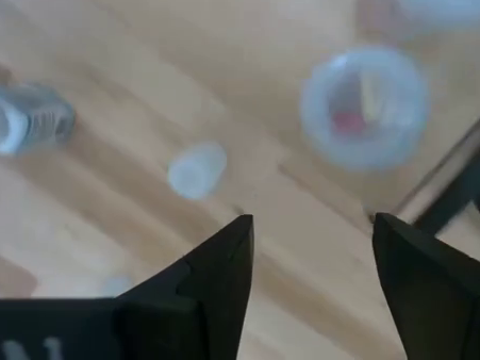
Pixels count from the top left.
Should a planner that only sees the left half of the picture be able to grasp the white bottle located at (4, 120)?
(A) yes
(B) no
Answer:
A
If the photo were cut vertically halfway between the white bottle located at (4, 120) and the translucent bottle located at (364, 97), would the white bottle located at (4, 120) be on the right or left piece?
(A) left
(B) right
Answer:
A
If horizontal pixel positions are counted from the image's left edge, is the translucent bottle located at (364, 97)'s value larger or smaller than the gripper's?
(A) smaller
(B) larger
Answer:
B
